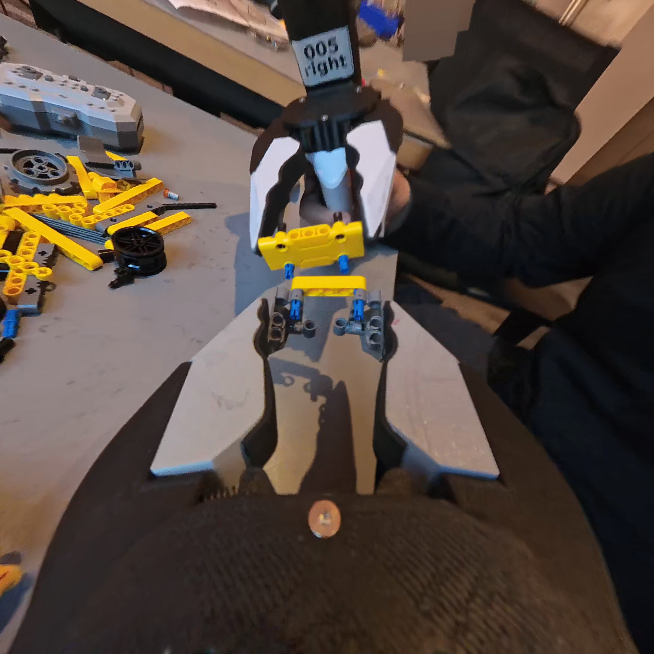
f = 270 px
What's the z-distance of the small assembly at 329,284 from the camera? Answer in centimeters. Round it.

14 centimeters.

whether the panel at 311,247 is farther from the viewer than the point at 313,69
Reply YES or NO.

NO.

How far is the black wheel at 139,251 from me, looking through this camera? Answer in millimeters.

190 millimeters.

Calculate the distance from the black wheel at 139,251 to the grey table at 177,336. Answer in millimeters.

67 millimeters.

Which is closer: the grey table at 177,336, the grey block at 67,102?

The grey table.

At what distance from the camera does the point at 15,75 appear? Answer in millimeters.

226 millimeters.

